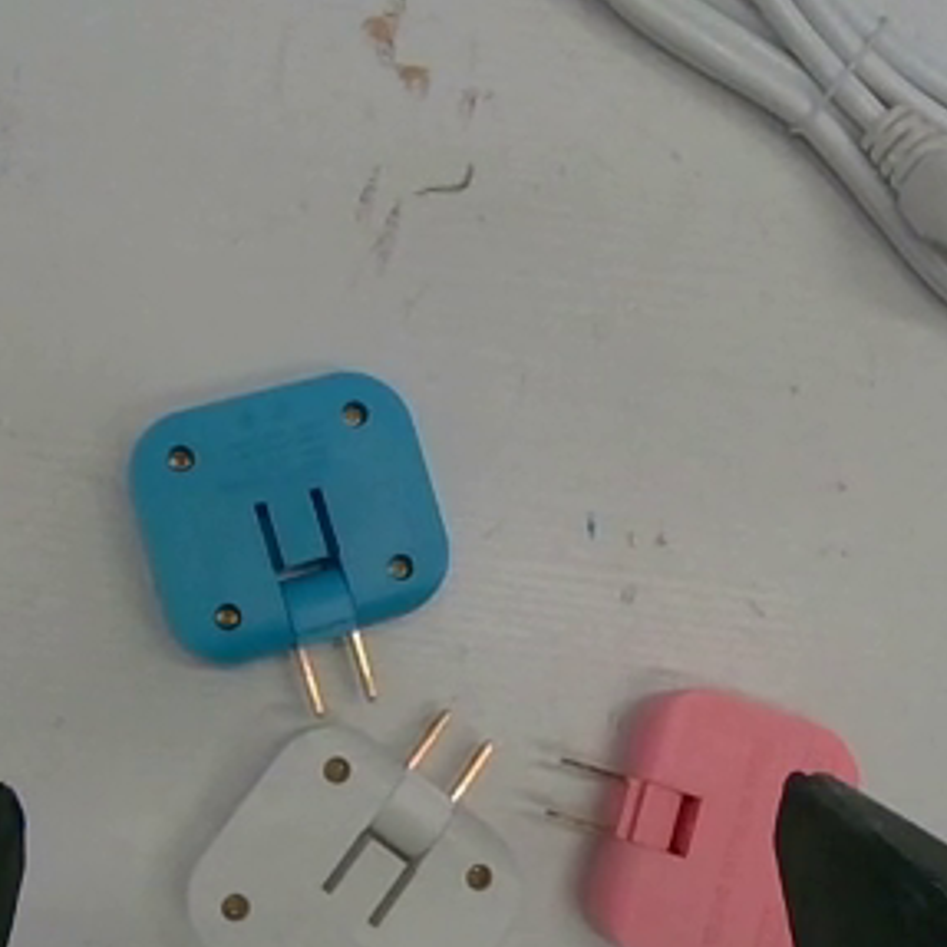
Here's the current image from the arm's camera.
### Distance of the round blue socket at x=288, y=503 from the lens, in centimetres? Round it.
28 centimetres

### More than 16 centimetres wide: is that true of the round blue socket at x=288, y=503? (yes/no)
no

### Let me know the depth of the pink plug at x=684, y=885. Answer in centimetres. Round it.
30 centimetres

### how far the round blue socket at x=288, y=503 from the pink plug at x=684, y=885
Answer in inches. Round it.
5 inches

